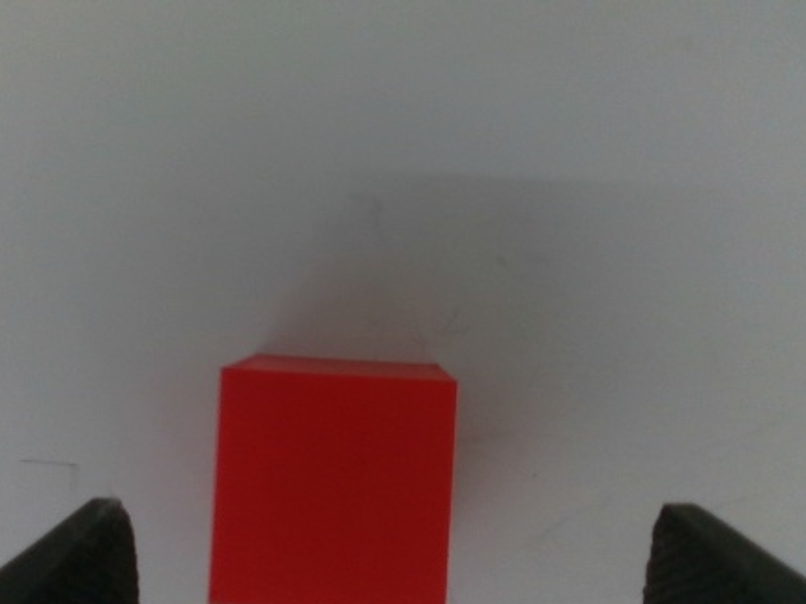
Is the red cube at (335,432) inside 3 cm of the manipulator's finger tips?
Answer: no
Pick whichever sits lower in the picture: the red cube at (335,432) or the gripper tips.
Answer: the gripper tips
